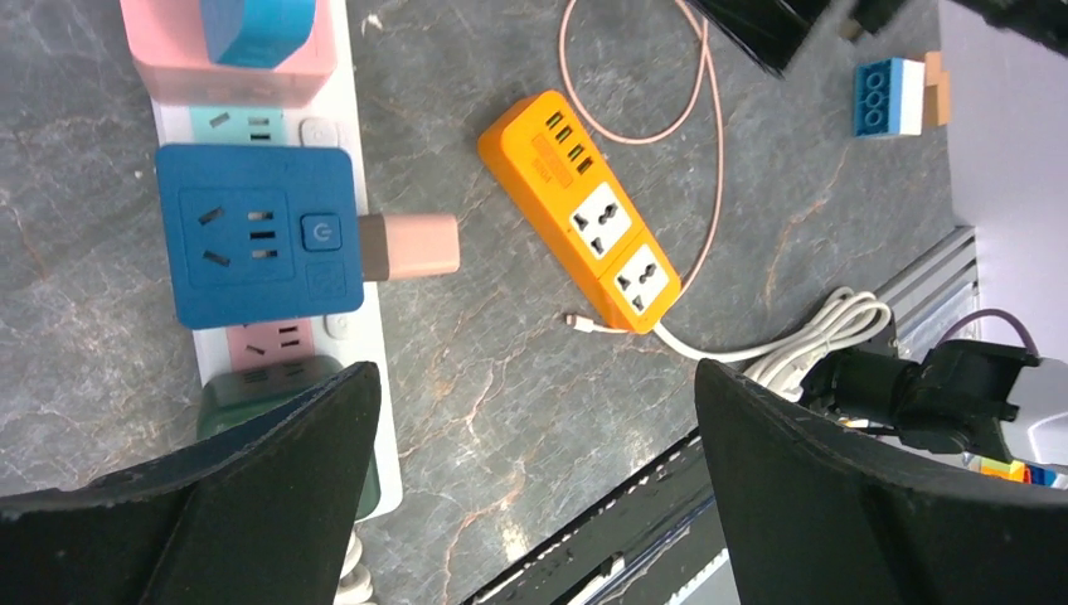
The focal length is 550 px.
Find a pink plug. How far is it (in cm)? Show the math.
Position in the image: (408, 246)
Edges: (407, 215), (412, 278)
Apparent size = √((412 − 407)² + (278 − 215)²) = 63 px
Physical size ≈ 2.5 cm
Depth = focal length × physical size / apparent size = 550 × 2.5 / 63 = 21.8 cm
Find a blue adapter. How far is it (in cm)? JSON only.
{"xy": [258, 236], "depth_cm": 18.1}
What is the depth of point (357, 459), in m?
0.128
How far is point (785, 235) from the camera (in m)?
0.466
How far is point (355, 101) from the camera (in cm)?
24.7
